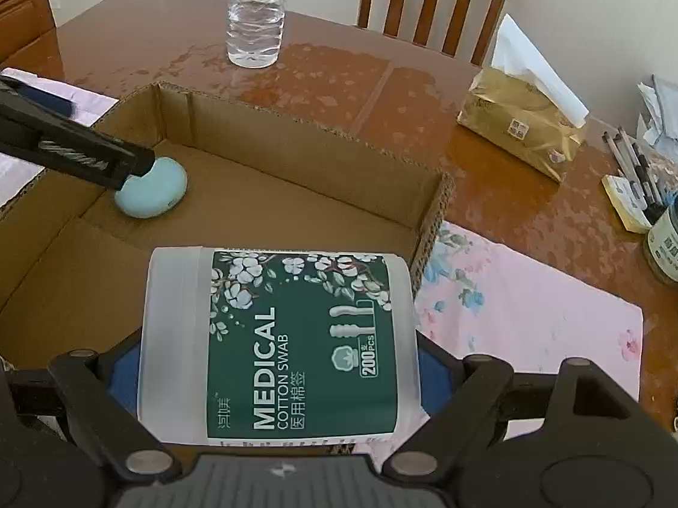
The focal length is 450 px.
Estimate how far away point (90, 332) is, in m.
0.27
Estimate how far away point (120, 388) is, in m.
0.10
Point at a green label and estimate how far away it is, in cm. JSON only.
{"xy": [302, 332], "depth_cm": 11.6}
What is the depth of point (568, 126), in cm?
36.6
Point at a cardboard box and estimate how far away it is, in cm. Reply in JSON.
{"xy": [51, 276], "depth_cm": 29.2}
